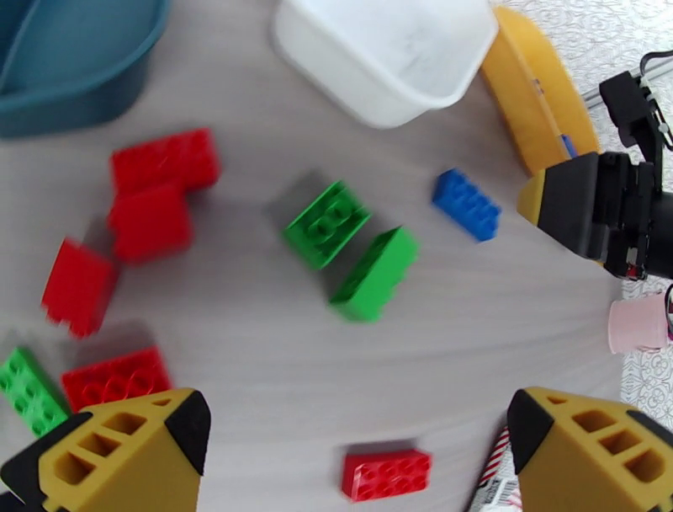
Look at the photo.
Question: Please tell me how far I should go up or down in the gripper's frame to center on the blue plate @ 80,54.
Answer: Up: 13.4 centimeters.

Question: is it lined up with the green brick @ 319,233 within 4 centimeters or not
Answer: Yep.

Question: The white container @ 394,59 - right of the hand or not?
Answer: Yep.

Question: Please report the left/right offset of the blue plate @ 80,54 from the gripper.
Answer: Left: 19.5 centimeters.

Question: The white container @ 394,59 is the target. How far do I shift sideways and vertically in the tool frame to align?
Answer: Right: 4.4 centimeters / up: 10.6 centimeters.

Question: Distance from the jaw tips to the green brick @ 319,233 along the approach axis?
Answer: 13.4 centimeters.

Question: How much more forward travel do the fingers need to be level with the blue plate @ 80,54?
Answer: 15.2 centimeters.

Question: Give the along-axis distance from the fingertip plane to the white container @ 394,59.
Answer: 29.3 centimeters.

